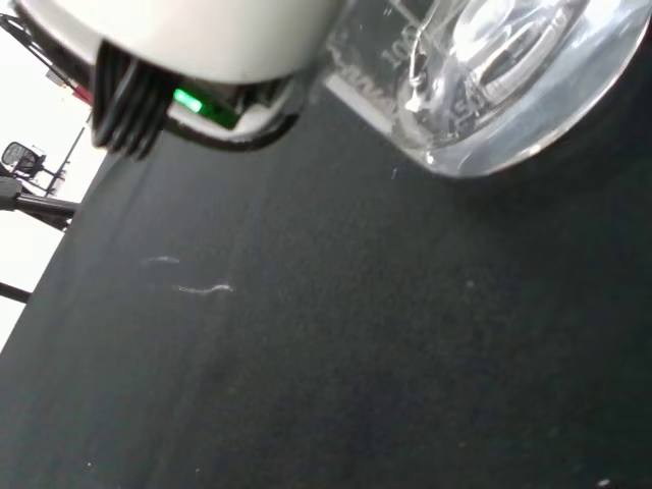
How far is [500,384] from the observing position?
113 millimetres

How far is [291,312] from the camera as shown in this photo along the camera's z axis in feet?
0.621

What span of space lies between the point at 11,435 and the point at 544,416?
15.50 inches

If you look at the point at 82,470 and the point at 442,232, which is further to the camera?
the point at 82,470

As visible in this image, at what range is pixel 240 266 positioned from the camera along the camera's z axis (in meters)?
0.240

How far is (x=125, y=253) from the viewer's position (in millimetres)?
410

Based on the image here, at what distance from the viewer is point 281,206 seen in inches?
9.37

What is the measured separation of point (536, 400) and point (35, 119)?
540.0 cm

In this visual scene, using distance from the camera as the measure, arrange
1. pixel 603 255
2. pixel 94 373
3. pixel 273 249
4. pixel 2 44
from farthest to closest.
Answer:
pixel 2 44, pixel 94 373, pixel 273 249, pixel 603 255

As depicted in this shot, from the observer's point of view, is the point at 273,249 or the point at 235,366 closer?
the point at 235,366

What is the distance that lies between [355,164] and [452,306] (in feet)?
0.278

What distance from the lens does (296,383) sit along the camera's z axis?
16.7 cm

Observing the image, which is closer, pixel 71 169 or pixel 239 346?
pixel 239 346

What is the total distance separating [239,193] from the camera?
11.27 inches

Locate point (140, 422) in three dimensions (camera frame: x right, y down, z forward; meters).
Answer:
(-0.073, 0.068, 0.241)

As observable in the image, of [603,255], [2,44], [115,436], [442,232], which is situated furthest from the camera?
[2,44]

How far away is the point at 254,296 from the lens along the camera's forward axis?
0.711 feet

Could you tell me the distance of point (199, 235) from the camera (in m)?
0.302

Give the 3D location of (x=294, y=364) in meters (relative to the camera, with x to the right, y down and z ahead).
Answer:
(-0.009, 0.033, 0.173)

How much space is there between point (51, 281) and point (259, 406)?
0.482 metres

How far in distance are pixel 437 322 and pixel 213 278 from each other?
14.2 cm

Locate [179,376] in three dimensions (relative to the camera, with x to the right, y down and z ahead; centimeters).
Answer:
(-5.6, 4.9, 23.3)

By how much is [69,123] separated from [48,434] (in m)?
5.172
